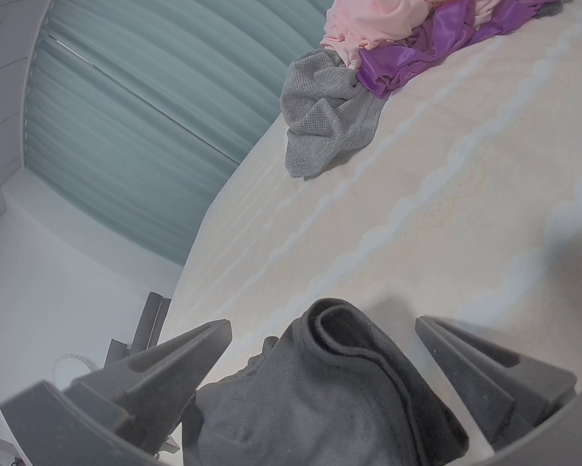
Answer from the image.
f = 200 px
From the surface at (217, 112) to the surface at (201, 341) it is 1.568m.
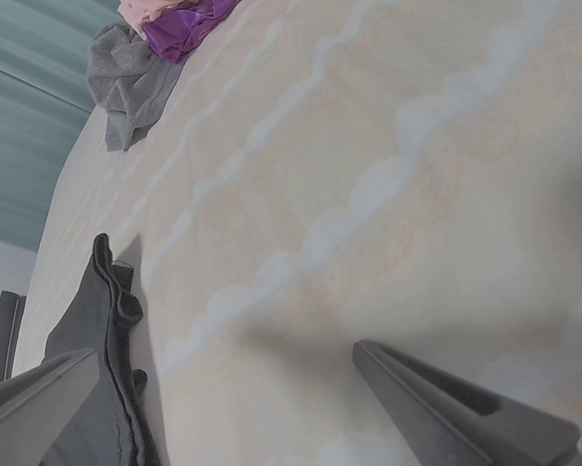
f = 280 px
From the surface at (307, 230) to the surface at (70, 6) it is 1.629m.
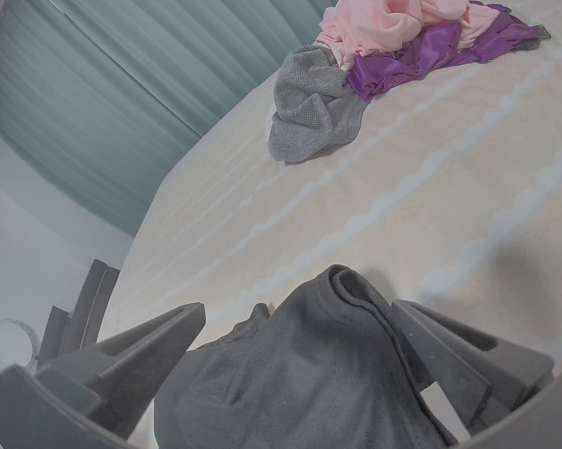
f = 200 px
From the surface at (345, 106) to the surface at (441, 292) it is 0.238m.
